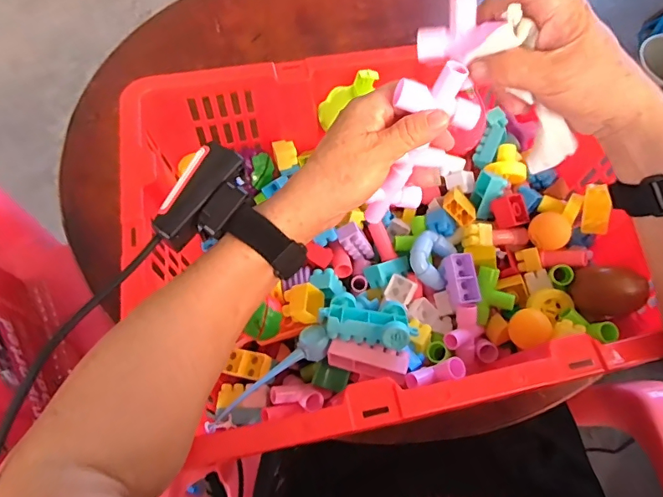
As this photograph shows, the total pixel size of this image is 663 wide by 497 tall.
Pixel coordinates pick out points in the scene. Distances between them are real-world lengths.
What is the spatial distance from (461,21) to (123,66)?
56.3 cm

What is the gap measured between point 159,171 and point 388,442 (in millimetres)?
331

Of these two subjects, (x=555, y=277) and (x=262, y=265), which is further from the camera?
(x=555, y=277)

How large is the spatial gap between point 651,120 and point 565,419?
1.165 feet

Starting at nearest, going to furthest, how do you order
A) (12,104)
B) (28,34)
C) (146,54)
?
1. (146,54)
2. (12,104)
3. (28,34)

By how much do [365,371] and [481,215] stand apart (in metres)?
0.20

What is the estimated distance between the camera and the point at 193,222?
0.952 ft

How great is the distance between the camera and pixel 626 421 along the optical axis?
0.46 m

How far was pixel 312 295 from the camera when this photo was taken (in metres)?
0.44

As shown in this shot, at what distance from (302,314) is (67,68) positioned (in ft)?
4.50

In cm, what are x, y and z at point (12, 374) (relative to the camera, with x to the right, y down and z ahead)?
(-34.0, 13.4, 50.9)

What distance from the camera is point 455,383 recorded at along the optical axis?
324 millimetres

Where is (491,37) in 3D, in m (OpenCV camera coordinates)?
(0.098, -0.129, 0.281)

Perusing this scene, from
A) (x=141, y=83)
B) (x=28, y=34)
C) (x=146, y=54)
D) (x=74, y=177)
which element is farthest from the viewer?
(x=28, y=34)

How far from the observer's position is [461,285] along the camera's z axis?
17.99 inches

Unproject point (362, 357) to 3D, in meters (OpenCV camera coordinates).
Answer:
(0.028, 0.095, 0.409)

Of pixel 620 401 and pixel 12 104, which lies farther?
pixel 12 104

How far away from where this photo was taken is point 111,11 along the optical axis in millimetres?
1478

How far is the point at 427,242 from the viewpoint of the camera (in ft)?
1.51

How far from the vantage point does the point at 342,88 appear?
18.71 inches

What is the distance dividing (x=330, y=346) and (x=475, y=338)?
0.14m

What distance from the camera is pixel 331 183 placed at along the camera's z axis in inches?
11.70

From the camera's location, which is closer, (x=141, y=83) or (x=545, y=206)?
(x=141, y=83)
